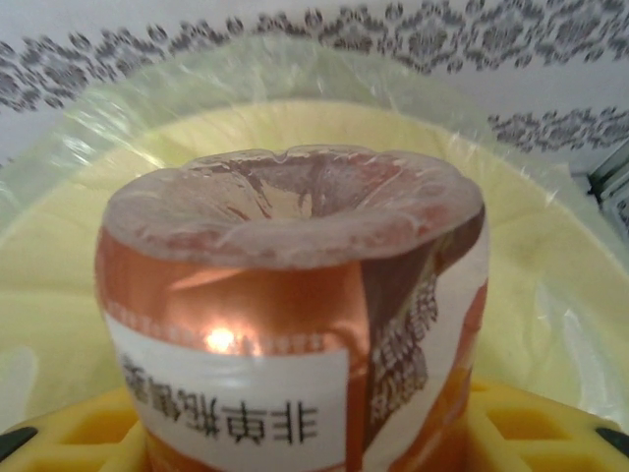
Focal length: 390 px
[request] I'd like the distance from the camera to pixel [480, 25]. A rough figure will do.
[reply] 30 cm
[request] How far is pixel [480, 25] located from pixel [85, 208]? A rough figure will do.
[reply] 30 cm
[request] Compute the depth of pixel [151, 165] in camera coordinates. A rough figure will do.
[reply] 17 cm
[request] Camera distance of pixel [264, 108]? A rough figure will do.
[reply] 17 cm
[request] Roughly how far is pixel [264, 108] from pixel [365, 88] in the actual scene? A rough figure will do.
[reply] 4 cm
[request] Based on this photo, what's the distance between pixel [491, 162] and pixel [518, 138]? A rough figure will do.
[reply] 33 cm
